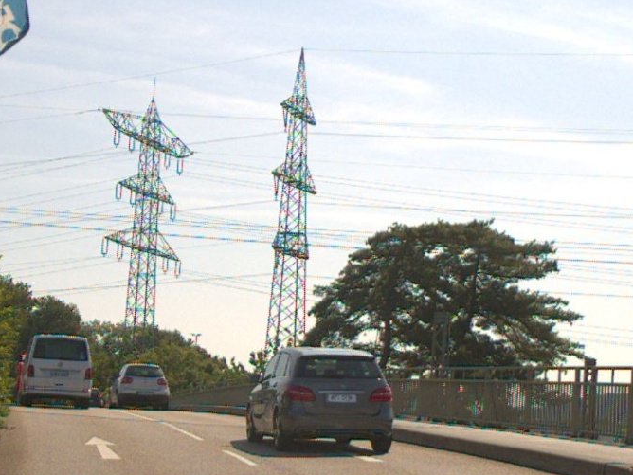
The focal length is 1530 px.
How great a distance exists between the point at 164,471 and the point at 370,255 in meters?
47.2

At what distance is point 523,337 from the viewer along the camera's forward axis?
66626 mm

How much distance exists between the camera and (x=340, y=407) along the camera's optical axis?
22090 mm

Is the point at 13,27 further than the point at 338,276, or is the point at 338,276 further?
the point at 338,276

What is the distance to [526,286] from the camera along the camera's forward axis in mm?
66317

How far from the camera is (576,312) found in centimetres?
6611

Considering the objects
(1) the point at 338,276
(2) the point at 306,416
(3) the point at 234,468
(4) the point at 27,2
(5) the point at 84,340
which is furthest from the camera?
(1) the point at 338,276

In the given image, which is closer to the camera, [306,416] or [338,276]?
[306,416]

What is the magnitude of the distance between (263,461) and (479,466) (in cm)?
295

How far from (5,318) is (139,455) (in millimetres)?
2817

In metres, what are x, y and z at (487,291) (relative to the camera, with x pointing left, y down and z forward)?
(-7.25, 2.20, 65.52)

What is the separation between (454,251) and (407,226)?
11.4 ft

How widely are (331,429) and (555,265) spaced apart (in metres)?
43.6

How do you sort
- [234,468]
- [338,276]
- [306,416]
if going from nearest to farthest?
[234,468], [306,416], [338,276]

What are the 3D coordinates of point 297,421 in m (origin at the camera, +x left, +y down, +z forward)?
(0.29, 2.55, 22.17)

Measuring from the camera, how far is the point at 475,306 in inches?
2577

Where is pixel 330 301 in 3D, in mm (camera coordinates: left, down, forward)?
(-584, 2598, 65719)

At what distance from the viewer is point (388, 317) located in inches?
2410

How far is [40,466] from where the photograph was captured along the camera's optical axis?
19.0m

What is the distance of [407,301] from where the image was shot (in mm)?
61626

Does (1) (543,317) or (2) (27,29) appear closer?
(2) (27,29)

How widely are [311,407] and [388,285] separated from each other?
40196 mm

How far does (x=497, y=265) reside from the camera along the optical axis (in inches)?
2587
